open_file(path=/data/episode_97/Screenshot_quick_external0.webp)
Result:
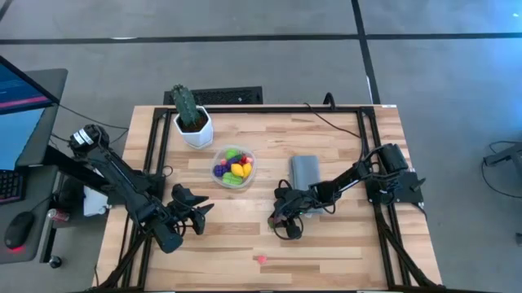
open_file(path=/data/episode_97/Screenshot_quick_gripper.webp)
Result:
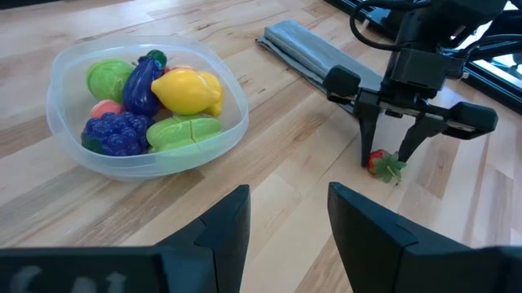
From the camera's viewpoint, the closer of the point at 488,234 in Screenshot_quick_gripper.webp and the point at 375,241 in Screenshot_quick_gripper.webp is the point at 375,241 in Screenshot_quick_gripper.webp.
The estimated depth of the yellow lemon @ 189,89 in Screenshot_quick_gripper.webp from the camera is 248 millimeters.
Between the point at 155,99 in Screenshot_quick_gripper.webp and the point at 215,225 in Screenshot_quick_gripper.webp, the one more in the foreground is the point at 215,225 in Screenshot_quick_gripper.webp.
